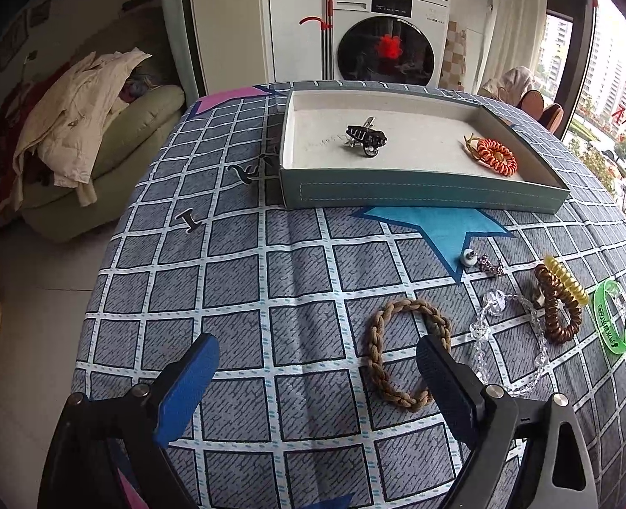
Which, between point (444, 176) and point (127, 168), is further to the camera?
point (127, 168)

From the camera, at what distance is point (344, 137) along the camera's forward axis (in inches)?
10.17

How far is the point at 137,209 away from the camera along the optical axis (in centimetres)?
20.8

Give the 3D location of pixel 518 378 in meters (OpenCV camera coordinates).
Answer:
(0.122, 0.072, 0.106)

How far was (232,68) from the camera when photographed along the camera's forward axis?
803mm

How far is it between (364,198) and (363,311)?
0.282ft

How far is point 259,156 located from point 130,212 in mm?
140

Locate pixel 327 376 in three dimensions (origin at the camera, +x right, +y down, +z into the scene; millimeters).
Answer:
(7, 60, 119)

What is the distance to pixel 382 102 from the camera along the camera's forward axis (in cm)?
31.0

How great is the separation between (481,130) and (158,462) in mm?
457

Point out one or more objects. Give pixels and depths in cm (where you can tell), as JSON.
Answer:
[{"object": "washing machine", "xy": [386, 44], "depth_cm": 91.9}, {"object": "earring", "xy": [469, 258], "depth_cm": 15.4}, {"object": "teal tray", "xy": [420, 196], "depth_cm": 18.4}, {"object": "orange coil hair tie", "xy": [495, 156]}, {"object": "clear bead bracelet", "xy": [484, 334]}, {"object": "black hair clip", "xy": [365, 137], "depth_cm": 22.8}]

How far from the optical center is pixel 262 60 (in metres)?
0.793

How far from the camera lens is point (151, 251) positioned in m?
0.179

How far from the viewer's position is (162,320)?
144 mm

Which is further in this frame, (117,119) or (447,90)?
(117,119)

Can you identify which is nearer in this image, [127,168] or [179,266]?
[179,266]

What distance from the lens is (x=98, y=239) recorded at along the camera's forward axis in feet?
3.065

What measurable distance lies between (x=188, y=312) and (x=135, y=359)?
0.049m
